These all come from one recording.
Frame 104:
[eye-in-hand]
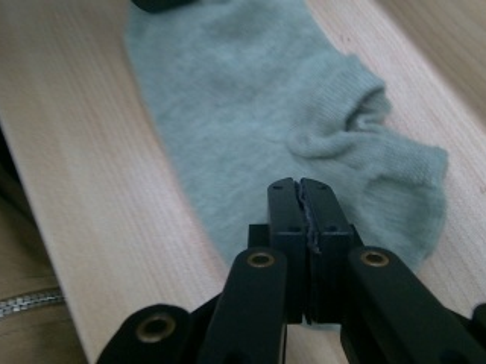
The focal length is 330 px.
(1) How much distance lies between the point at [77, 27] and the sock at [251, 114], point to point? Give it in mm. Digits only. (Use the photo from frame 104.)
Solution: 106
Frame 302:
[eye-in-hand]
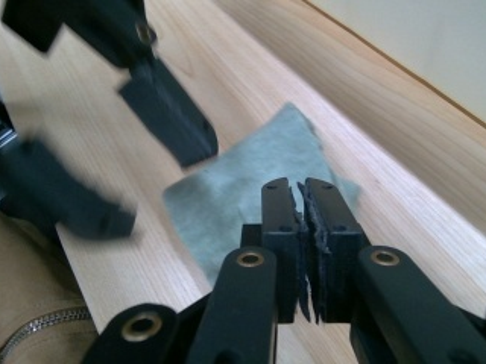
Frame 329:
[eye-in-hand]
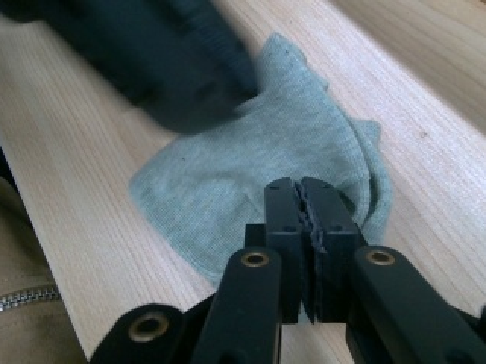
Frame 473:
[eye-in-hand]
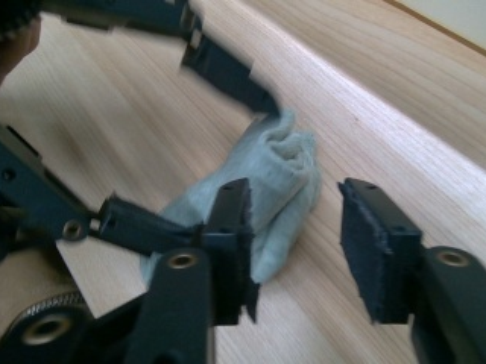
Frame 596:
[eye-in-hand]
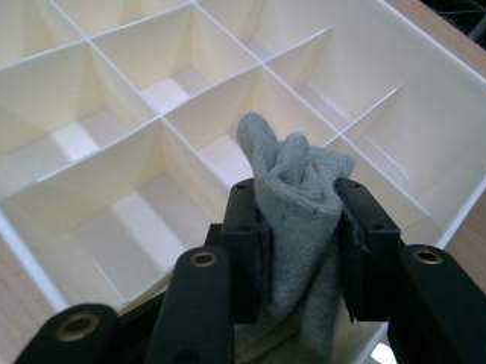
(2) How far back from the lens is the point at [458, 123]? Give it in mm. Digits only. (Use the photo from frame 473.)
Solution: 136
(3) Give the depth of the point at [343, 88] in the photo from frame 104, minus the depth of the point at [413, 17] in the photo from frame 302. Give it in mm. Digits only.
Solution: -31
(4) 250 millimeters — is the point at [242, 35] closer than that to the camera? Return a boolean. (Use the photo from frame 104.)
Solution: true
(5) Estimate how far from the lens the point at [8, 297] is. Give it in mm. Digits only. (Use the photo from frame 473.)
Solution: 212
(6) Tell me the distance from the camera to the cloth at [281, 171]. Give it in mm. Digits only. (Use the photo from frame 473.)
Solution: 100
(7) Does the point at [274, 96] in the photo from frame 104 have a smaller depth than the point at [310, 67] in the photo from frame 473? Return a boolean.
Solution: true
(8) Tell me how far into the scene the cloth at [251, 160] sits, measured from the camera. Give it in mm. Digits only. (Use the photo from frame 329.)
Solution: 124
